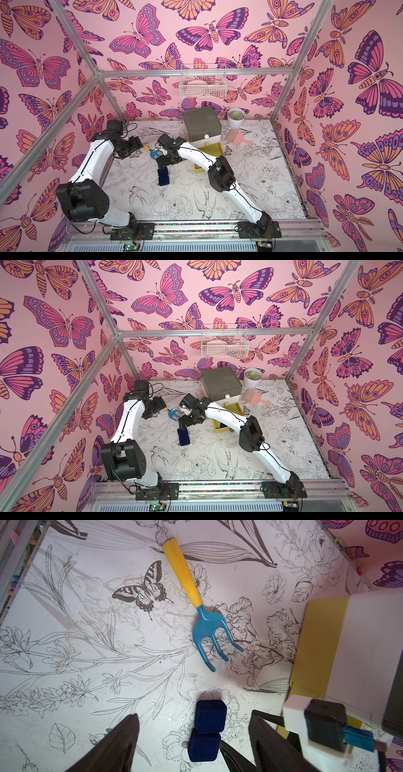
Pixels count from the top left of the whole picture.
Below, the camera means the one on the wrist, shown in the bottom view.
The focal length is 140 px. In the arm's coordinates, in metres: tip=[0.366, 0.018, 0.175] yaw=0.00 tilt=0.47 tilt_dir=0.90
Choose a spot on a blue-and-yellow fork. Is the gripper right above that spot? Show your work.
Blue-and-yellow fork: pixel (207, 629)
Where the gripper would land: (167, 663)
Error right in the image ≈ 0.073 m
Error up in the image ≈ 0.057 m
Image right, in the arm's axes = (cos(yaw), sin(yaw)) = (cos(0.00), sin(0.00)) = (1.000, 0.000)
Image up, in the arm's axes = (-sin(yaw), cos(yaw)) = (0.000, 1.000)
Move = error right · image right + error up · image up = 0.073 · (1.000, 0.000) + 0.057 · (0.000, 1.000) = (0.073, 0.057) m
New position = tip + move = (0.366, 0.018) + (0.073, 0.057) = (0.439, 0.075) m
Distance to move = √(0.073² + 0.057²) = 0.093 m
Lined up (within 0.02 m)? 0.093 ≥ 0.02, so no
